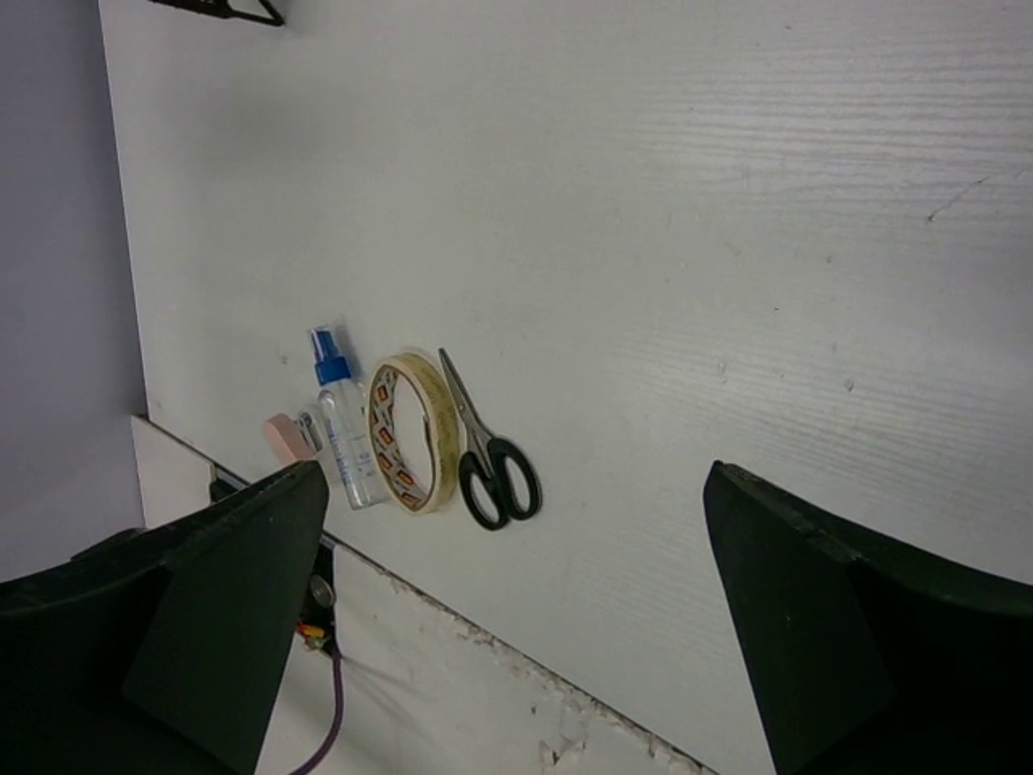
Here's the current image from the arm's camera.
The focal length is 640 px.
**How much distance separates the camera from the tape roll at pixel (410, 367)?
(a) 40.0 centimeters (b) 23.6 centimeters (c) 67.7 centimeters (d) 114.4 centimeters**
(a) 40.0 centimeters

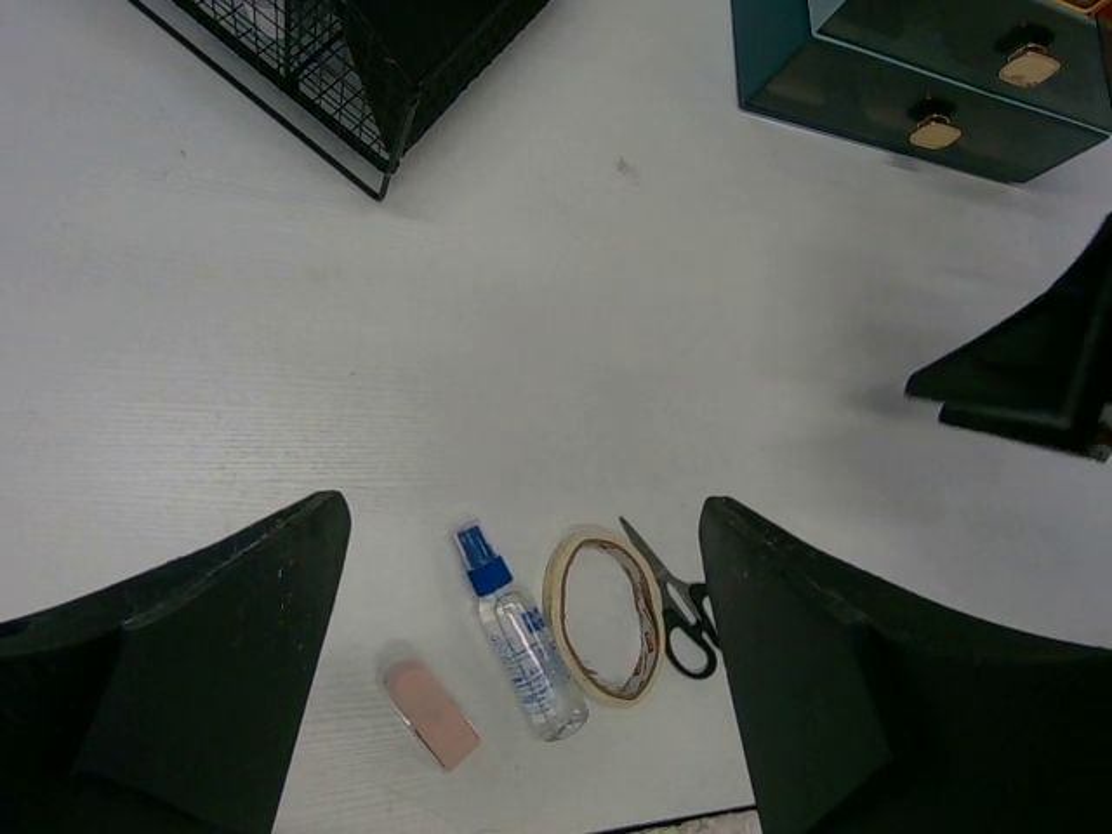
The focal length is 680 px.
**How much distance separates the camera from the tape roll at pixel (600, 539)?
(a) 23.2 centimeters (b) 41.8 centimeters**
(b) 41.8 centimeters

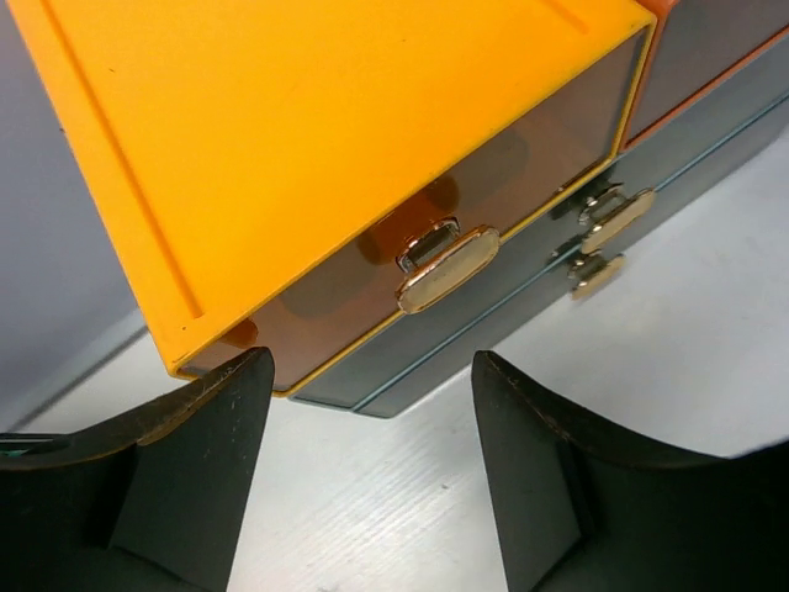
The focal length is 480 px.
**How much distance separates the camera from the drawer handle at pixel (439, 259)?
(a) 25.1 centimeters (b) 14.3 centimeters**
(b) 14.3 centimeters

